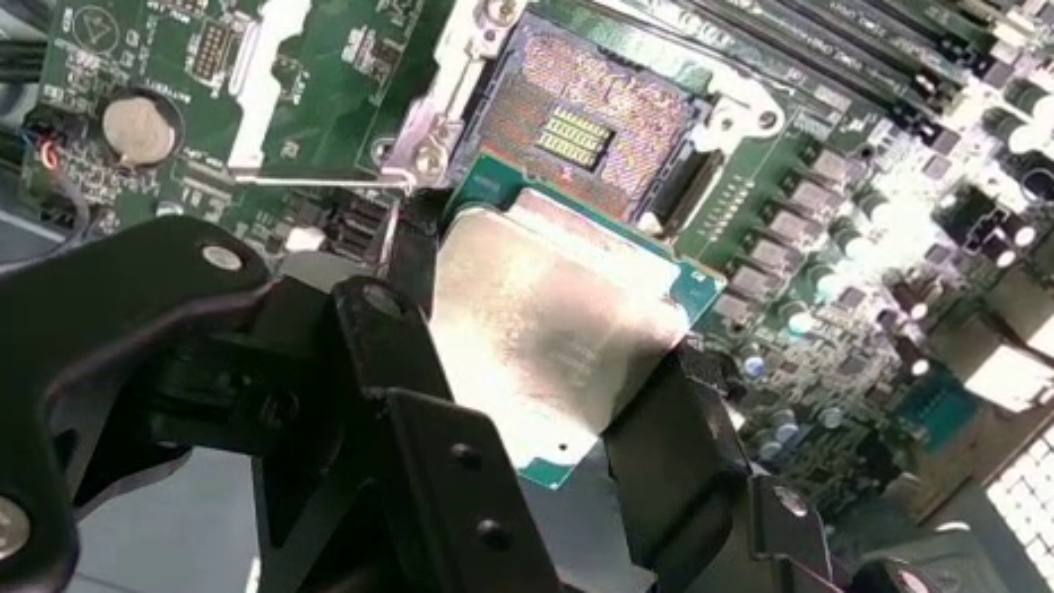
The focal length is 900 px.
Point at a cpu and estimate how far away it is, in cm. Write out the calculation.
Position in the image: (562, 333)
Opposite edges: (434, 273), (638, 386)
Size in pixels = sqrt((638 - 434)^2 + (386 - 273)^2) = 233 px
Real size ≈ 4.0 cm
Depth = focal length * real size / size in pixels = 900 * 4.0 / 233 = 15.5 cm
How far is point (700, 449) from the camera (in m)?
0.138
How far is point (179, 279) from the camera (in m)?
0.099
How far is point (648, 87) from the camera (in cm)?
24.7
